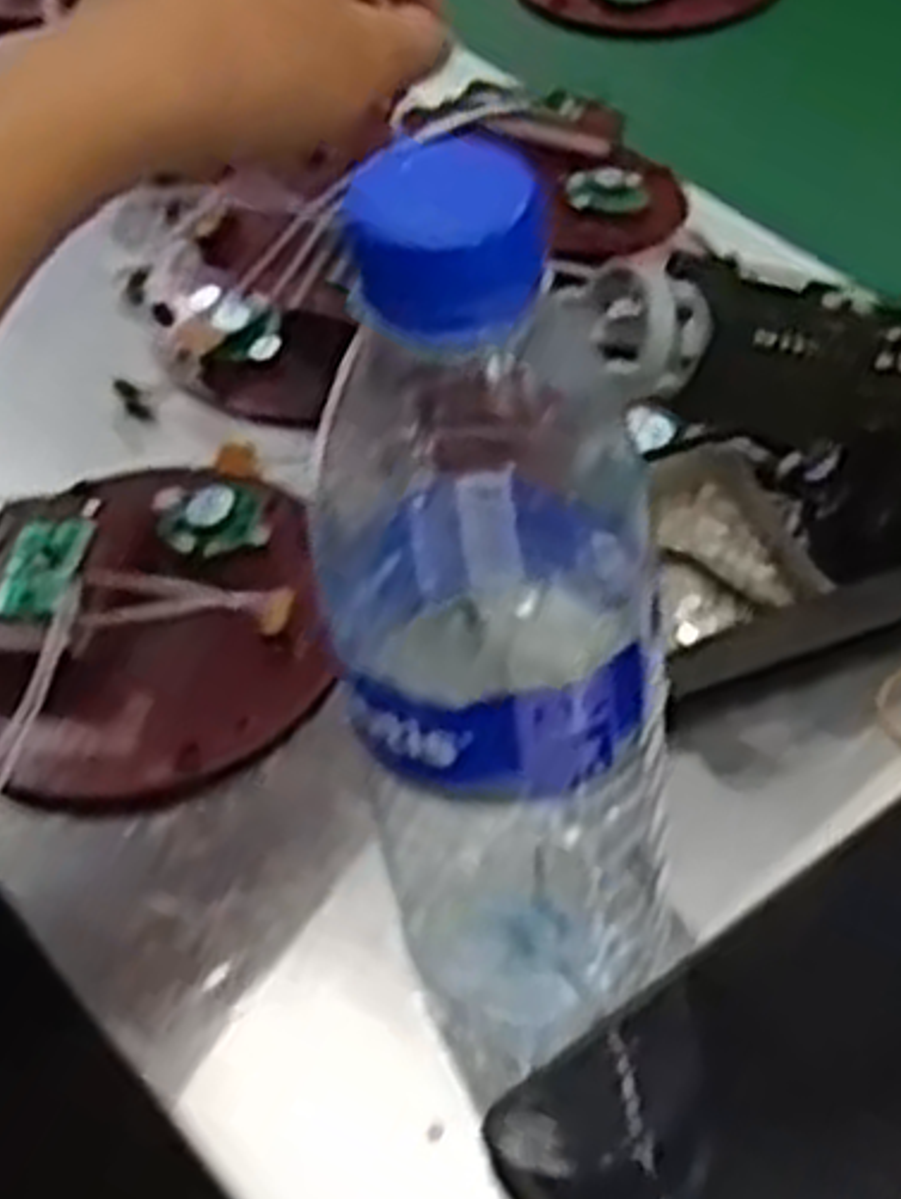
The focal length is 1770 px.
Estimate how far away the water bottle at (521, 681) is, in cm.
35.8
